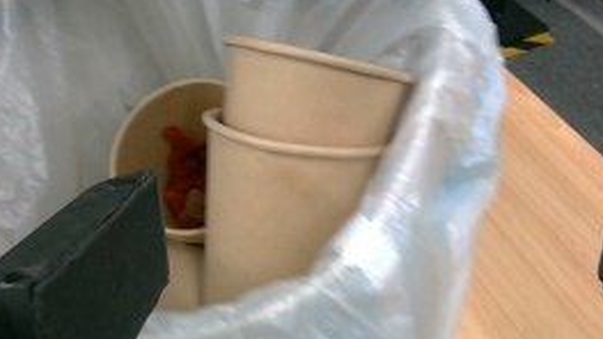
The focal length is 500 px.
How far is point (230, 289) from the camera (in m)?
0.19
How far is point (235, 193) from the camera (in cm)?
17.3
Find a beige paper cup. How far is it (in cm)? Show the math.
Pixel: (310, 97)
Opposite edges: (229, 81), (397, 115)
Span in the image = √((397 - 229)² + (115 - 81)²) = 171 px
Actual span ≈ 5.9 cm
Depth = focal length · actual span / span in the image = 500 · 5.9 / 171 = 17.3 cm
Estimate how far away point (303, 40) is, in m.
0.25
